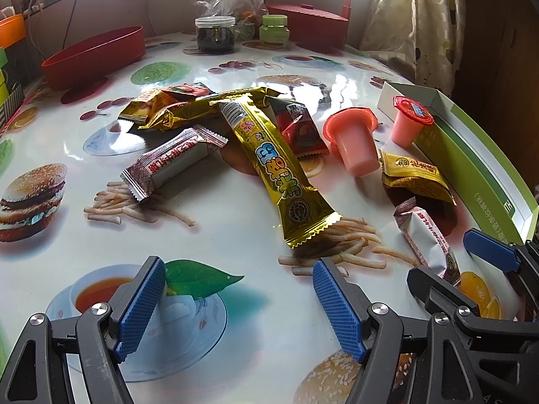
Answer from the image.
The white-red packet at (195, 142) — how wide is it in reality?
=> About 2.3 centimeters.
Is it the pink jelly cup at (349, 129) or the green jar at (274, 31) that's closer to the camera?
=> The pink jelly cup.
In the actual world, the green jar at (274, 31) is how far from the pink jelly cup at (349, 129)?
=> About 33.6 centimeters.
